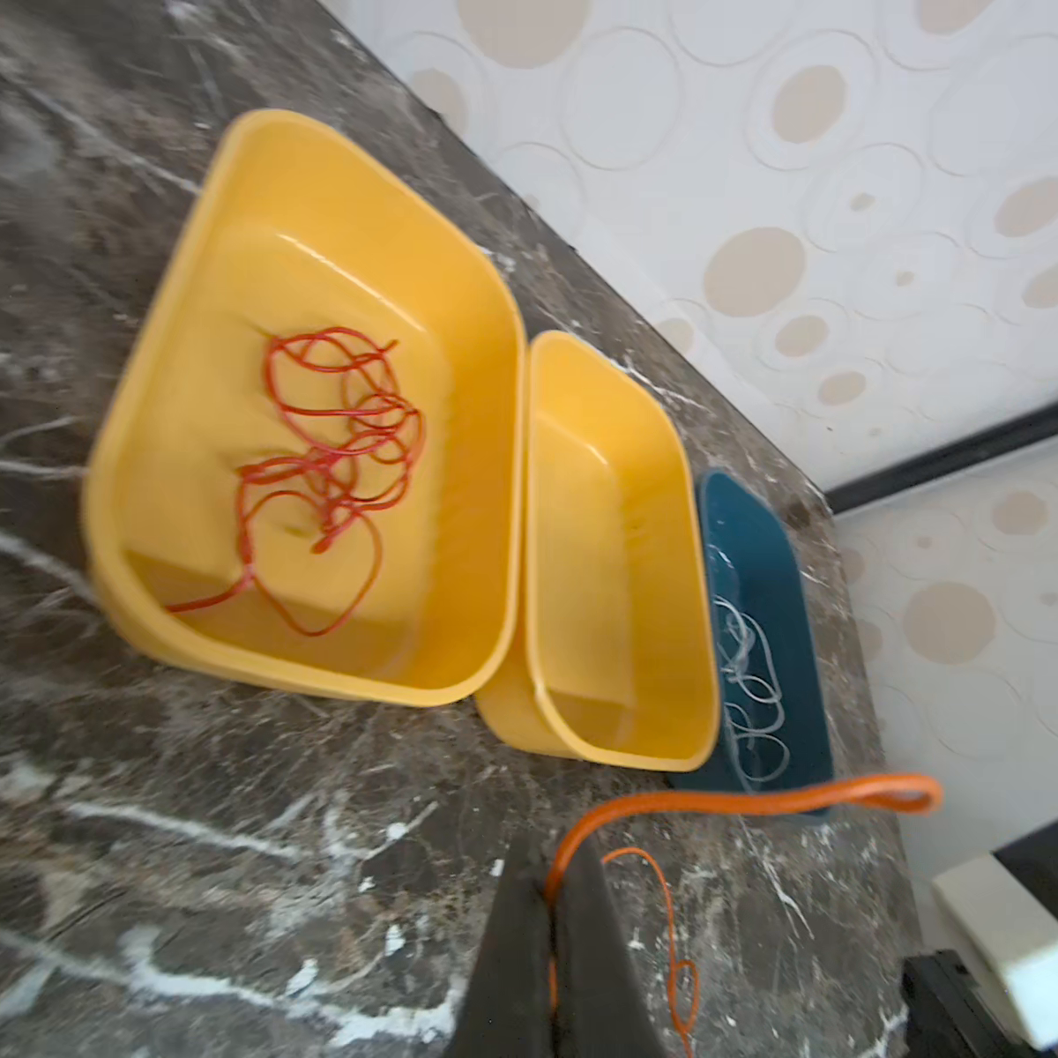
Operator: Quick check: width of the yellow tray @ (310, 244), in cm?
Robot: 16.8 cm
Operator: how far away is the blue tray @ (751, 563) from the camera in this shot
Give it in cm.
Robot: 55.8 cm
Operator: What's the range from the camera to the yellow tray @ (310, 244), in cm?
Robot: 32.3 cm
